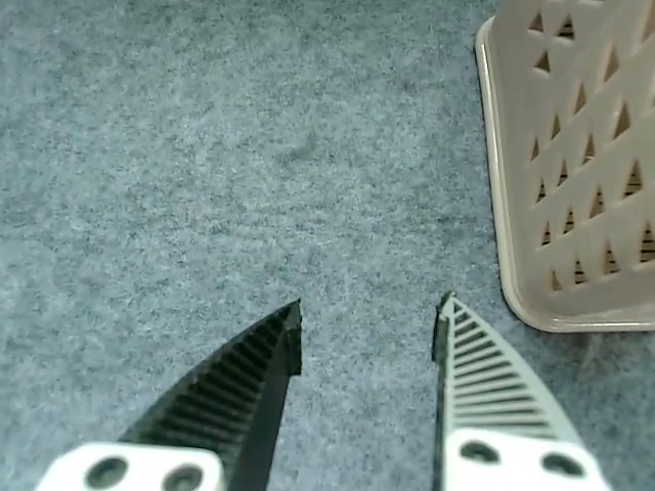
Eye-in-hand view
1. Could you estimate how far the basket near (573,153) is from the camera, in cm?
13.6
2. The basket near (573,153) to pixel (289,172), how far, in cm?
10.7
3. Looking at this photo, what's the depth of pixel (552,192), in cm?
14.9
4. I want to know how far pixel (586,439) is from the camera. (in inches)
6.6
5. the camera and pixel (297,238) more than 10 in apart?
No.
